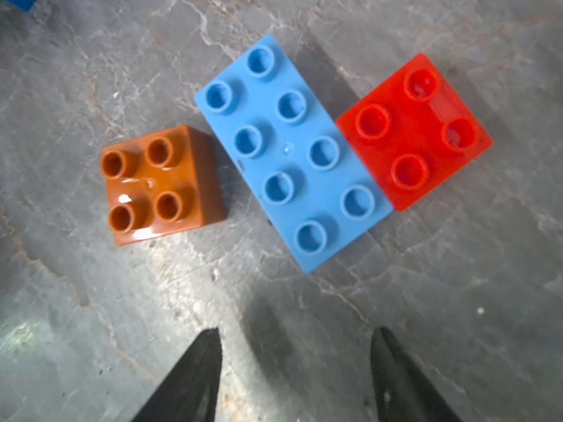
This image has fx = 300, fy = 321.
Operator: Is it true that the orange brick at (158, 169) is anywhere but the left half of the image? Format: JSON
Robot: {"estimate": "no"}
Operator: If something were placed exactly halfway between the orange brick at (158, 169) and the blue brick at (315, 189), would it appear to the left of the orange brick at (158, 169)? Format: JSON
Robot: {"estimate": "no"}
